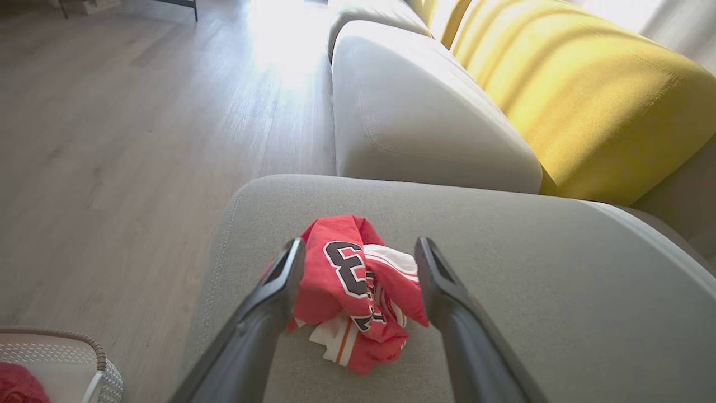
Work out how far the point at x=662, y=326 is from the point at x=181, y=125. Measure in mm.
1517 millimeters
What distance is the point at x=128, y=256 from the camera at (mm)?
708 millimeters
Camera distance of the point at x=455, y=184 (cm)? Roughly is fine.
75 centimeters
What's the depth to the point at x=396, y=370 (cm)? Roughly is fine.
32 centimeters
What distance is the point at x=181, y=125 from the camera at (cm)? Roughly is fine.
113 centimeters
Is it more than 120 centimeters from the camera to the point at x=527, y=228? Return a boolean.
False
